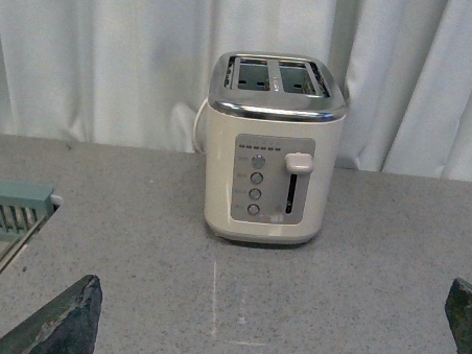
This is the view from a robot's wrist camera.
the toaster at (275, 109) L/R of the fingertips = Right
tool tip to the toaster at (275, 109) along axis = 33.6 centimetres
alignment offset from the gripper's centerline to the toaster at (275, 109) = Right by 3.4 centimetres; down by 5.1 centimetres
